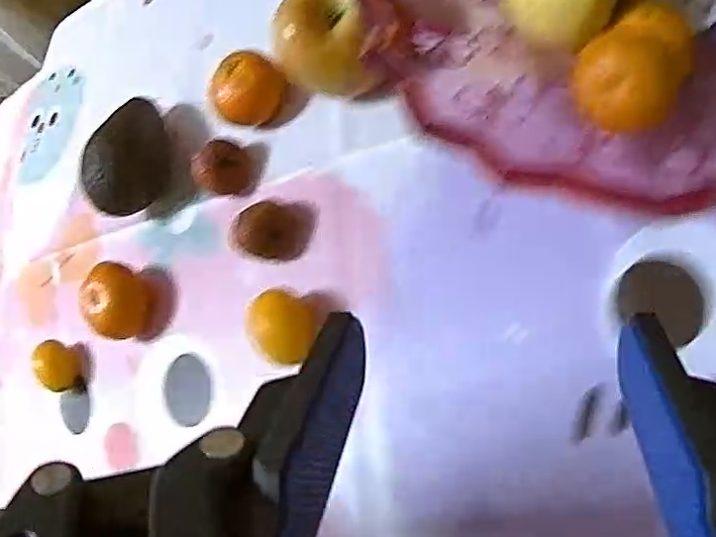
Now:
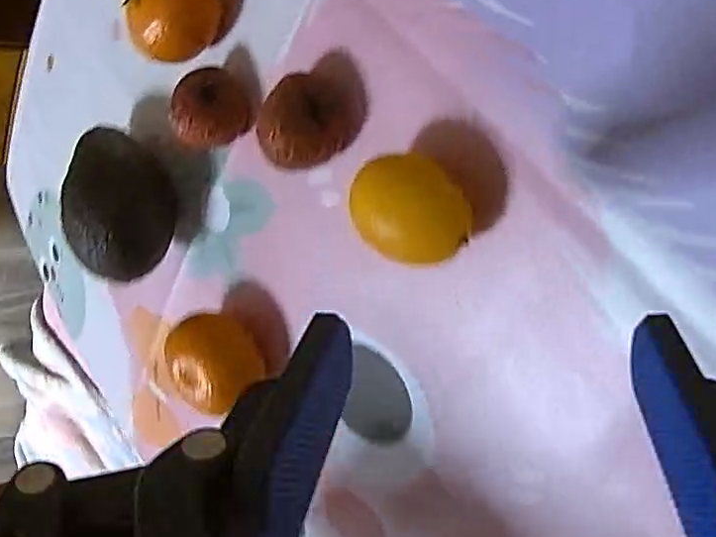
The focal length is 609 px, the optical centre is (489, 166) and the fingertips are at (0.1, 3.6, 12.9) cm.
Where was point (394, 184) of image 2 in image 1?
[284, 309]
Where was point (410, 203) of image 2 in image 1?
[283, 325]
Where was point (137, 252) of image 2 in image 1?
[119, 202]
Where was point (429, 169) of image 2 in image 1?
[304, 316]
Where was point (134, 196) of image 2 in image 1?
[142, 172]
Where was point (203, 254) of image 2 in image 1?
[154, 232]
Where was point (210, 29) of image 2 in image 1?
[257, 121]
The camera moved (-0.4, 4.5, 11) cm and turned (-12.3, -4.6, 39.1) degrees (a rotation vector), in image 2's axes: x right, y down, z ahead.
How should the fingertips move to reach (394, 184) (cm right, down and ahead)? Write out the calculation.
Same point in image 1: (284, 309)
Lens distortion: too large to triangulate
Depth: about 16.4 cm
Right of the camera = (x - centre x) * depth / focal length = (394 - 489) * 16.4 / 609 = -2.6 cm
Down from the camera = (y - centre y) * depth / focal length = (184 - 166) * 16.4 / 609 = 0.5 cm
Offset = (right, down, depth) - fingertips = (-2.6, 0.5, 16.4) - (0.1, 3.6, 12.9) = (-2.7, -3.1, 3.5) cm
Between the fingers? no
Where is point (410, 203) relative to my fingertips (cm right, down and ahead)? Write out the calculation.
Same point in image 1: (283, 325)
Lens distortion: too large to triangulate
Depth: about 16.3 cm
Right of the camera = (x - centre x) * depth / focal length = (410 - 489) * 16.3 / 609 = -2.1 cm
Down from the camera = (y - centre y) * depth / focal length = (203 - 166) * 16.3 / 609 = 1.0 cm
Offset = (right, down, depth) - fingertips = (-2.1, 1.0, 16.3) - (0.1, 3.6, 12.9) = (-2.2, -2.6, 3.4) cm
Between the fingers? no
